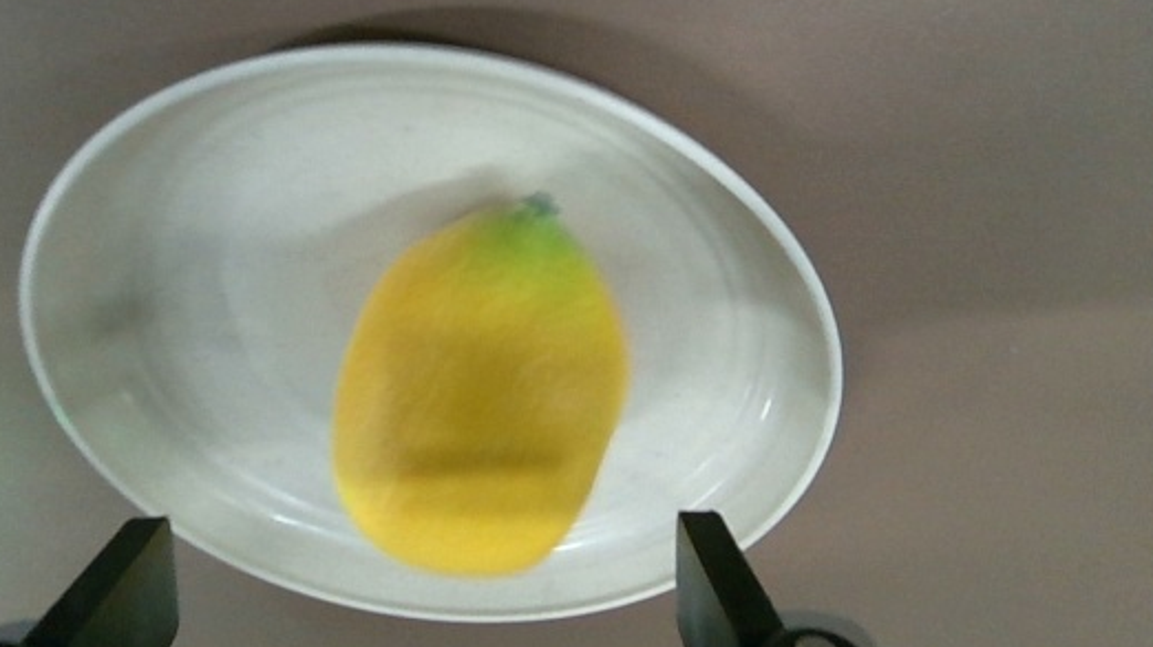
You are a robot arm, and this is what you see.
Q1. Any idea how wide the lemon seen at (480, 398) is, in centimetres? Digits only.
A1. 6.0

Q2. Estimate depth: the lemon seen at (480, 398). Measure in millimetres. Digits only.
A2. 172

